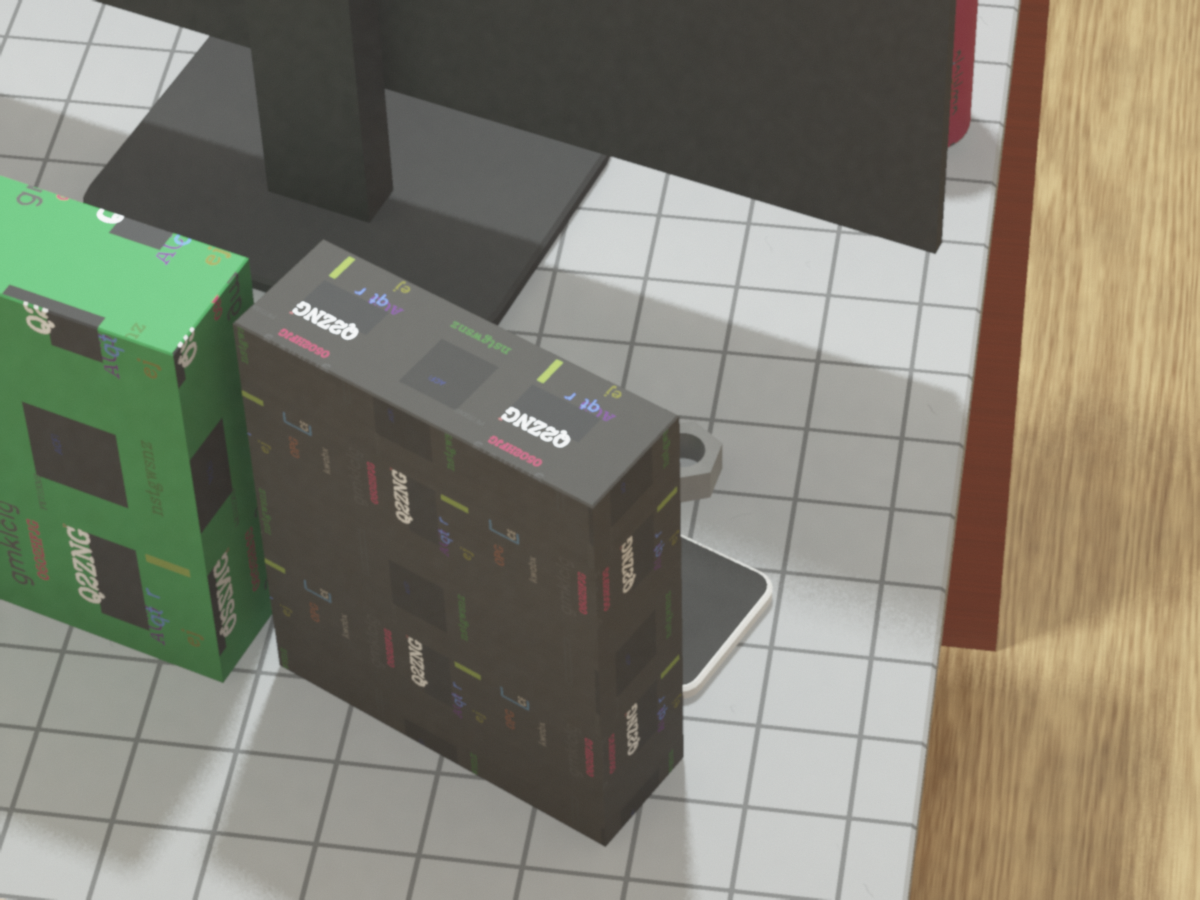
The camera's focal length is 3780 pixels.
Operator: What's the camera depth reading for the box located at (468, 537)?
Robot: 1.47 metres.
Operator: What distance is the monitor located at (547, 69) from the camera at?
Robot: 1.71 metres.
Operator: how far is the monitor located at (547, 69) from the surface at (489, 97) in real life
Robot: 0.04 metres.
Operator: So how far away from us is the surface at (272, 523) in this picture?
Robot: 1.55 metres.
